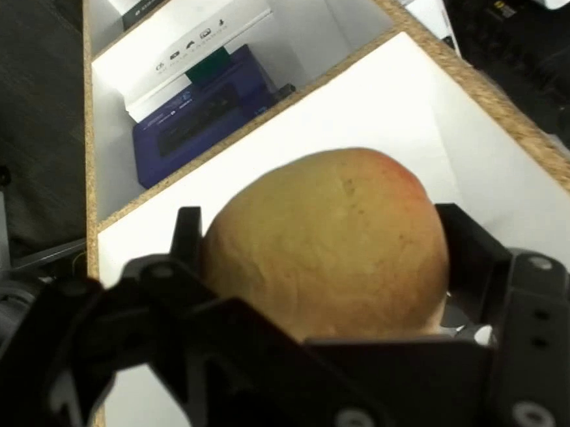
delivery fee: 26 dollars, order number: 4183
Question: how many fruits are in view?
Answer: just one

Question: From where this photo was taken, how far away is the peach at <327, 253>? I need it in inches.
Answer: 5.1 in

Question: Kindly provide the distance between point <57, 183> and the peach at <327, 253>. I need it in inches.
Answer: 72.1 in

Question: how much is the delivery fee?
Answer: 26 dollars

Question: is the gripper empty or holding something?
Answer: holding something

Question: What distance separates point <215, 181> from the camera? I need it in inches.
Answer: 15.3 in

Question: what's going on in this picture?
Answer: a black gripper is holding a round yellowish fruit with a reddish patch above a white surface, with some boxes in a compartment behind it.

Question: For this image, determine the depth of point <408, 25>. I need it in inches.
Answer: 13.9 in

